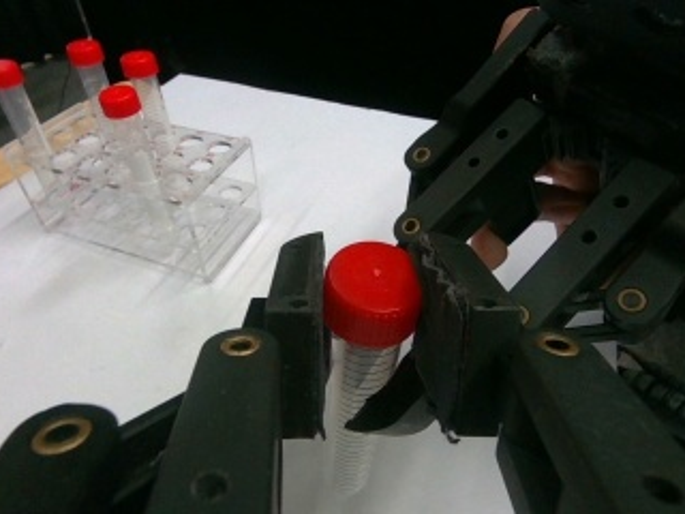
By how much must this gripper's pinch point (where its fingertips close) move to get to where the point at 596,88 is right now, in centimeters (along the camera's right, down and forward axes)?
(5.5, -4.8, 0.0)

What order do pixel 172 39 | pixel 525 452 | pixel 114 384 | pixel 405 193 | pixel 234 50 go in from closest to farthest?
pixel 525 452 → pixel 114 384 → pixel 405 193 → pixel 234 50 → pixel 172 39

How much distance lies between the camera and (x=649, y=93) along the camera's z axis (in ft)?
0.351

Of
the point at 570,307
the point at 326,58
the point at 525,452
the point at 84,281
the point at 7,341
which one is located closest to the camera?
the point at 525,452

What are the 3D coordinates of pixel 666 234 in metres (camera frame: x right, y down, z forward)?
(0.066, -0.005, 0.097)

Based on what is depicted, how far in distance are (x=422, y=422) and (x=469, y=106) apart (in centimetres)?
8.7

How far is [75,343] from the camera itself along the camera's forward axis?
0.934 feet

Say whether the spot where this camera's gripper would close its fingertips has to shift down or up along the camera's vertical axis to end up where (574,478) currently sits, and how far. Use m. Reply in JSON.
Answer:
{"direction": "down", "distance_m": 0.017}

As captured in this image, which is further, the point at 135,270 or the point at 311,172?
the point at 311,172

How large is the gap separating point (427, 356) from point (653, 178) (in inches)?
2.58

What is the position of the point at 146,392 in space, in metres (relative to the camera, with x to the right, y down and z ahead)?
(-0.112, 0.078, 0.261)

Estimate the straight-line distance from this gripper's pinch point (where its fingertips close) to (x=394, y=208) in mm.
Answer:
278

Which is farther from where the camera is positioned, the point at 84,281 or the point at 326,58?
the point at 326,58

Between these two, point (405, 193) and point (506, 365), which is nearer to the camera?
point (506, 365)

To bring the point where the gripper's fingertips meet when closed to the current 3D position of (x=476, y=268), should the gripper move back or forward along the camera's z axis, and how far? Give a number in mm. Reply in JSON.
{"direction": "back", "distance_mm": 30}

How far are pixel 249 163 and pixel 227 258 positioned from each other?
7.0 cm

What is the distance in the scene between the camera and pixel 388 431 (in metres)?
0.115

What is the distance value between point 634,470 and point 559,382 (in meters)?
0.015

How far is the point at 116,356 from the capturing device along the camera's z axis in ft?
0.914

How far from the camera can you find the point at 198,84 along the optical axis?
55.6cm

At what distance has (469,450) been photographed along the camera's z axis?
240 millimetres

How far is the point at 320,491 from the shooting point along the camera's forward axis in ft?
0.737

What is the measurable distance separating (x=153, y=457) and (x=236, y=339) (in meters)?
0.021

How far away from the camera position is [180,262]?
1.095 ft

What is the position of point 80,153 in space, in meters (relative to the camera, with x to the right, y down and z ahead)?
(-0.183, -0.072, 0.316)

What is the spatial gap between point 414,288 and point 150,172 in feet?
0.817

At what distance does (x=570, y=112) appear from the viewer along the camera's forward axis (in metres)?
0.124
